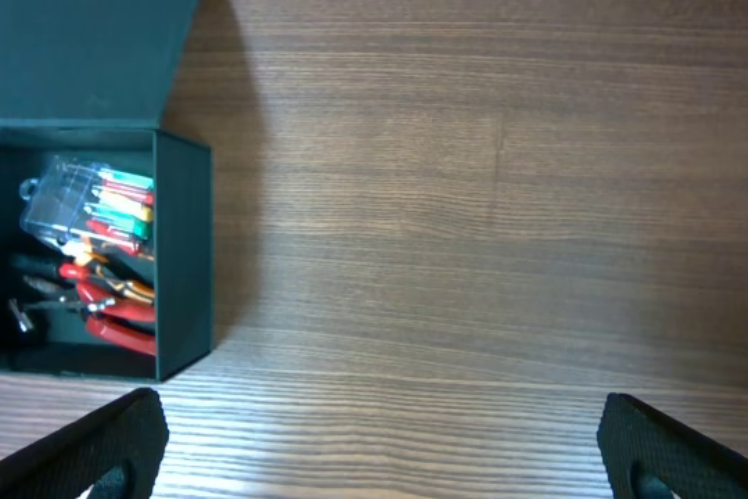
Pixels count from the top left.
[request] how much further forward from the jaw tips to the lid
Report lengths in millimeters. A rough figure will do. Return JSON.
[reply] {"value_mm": 285}
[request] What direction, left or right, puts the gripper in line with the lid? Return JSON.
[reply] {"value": "left"}
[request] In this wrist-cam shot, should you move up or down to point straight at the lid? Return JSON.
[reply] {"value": "up"}
